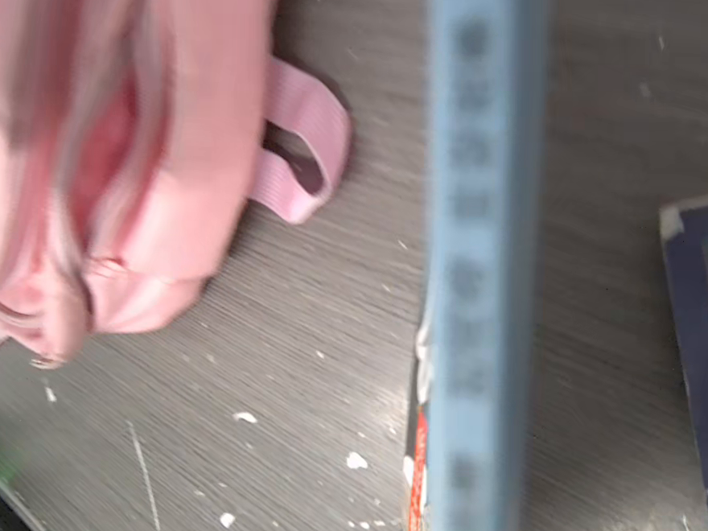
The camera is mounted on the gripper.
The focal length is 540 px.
Estimate depth: pixel x=557, y=321. A rough figure will do. Spell it out.
Answer:
nineteen centimetres
nearer the camera? pixel x=259, y=502 or pixel x=102, y=154
Answer:
pixel x=102, y=154
Tell me the distance from the viewpoint to pixel x=610, y=435. A rough figure will do. Spell it out.
Answer:
seventeen centimetres
Can you tell how far pixel x=380, y=215 is from the camera? A rough figure will do. Spell it out.
Answer:
twenty-four centimetres
